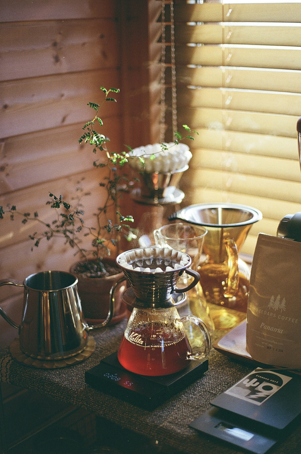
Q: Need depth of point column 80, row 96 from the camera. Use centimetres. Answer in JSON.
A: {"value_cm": 149}
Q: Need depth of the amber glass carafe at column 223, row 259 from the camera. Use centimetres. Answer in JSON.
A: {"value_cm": 130}
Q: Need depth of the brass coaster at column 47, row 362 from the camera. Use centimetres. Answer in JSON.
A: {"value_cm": 120}
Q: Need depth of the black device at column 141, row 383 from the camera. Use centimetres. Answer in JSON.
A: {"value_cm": 111}
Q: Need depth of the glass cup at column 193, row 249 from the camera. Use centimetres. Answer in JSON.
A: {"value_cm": 126}
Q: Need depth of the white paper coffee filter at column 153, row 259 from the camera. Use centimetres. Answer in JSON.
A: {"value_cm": 118}
